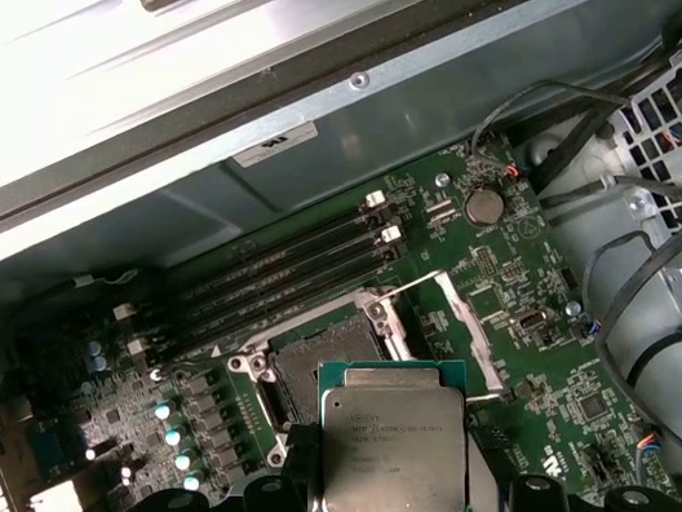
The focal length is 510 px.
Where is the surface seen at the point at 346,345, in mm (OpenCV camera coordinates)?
(3, 49, 281)

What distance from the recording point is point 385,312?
10.78 inches

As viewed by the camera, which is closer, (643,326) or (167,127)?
(167,127)

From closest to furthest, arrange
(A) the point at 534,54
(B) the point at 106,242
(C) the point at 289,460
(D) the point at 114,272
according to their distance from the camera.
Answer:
(C) the point at 289,460, (A) the point at 534,54, (B) the point at 106,242, (D) the point at 114,272

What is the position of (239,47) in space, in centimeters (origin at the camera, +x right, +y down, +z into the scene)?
(-6.3, -13.0, 31.6)

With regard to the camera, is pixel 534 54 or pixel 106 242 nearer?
pixel 534 54

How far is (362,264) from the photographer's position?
0.284 m

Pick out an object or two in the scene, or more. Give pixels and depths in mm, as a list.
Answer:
- cpu cover [481,341]: 276 mm

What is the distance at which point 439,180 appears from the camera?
286 millimetres

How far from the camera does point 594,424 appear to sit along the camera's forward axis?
0.271 metres

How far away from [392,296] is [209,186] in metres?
0.128

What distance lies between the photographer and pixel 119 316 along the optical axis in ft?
0.904

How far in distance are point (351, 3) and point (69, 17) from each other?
180 mm

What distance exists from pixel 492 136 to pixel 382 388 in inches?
7.22

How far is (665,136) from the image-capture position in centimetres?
25.0

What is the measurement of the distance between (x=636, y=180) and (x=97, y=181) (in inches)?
10.65

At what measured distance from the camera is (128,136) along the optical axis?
14.4cm

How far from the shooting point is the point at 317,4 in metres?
0.315
